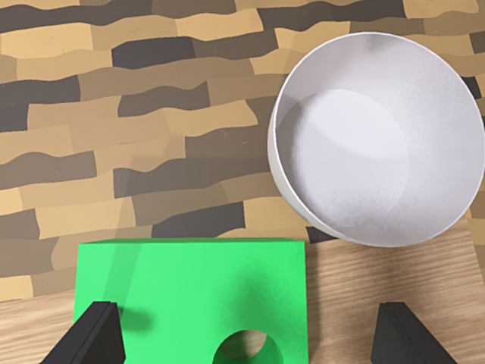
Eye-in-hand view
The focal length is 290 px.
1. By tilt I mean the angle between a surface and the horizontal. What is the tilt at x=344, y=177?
About 0°.
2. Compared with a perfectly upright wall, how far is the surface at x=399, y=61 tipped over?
About 4°.
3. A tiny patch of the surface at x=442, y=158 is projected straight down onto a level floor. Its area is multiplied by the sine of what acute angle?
About 9°.
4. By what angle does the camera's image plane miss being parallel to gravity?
About 81°.
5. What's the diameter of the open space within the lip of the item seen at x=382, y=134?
About 161 mm.
